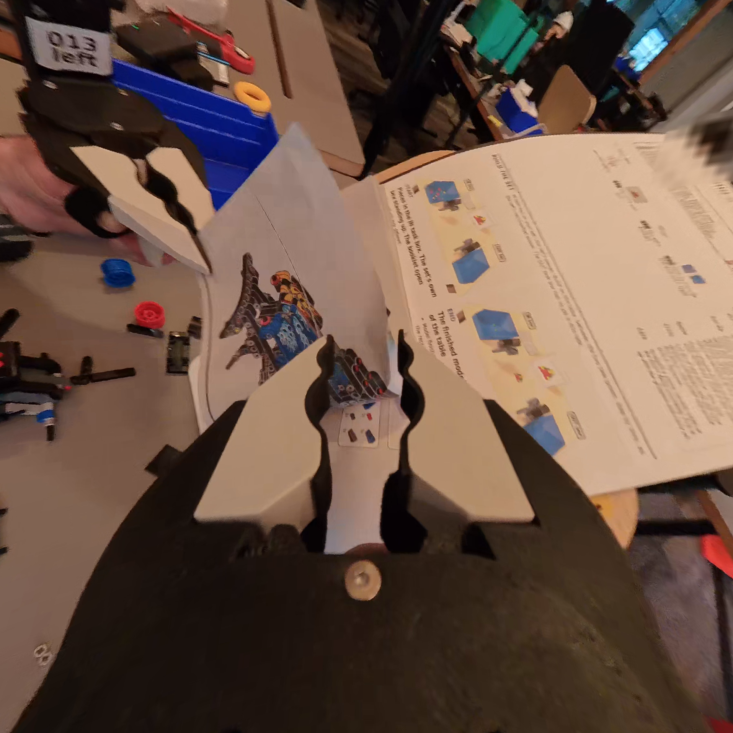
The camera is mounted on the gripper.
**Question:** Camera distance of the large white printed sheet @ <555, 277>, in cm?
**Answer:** 22.1 centimeters

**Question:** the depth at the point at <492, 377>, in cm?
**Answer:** 20.6 centimeters

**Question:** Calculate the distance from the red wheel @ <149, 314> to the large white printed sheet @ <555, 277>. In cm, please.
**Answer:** 44.0 centimeters

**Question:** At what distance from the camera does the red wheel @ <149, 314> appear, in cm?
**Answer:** 38.6 centimeters

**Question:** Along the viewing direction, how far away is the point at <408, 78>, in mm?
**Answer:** 790 millimeters

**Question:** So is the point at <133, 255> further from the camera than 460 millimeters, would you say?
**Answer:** Nope

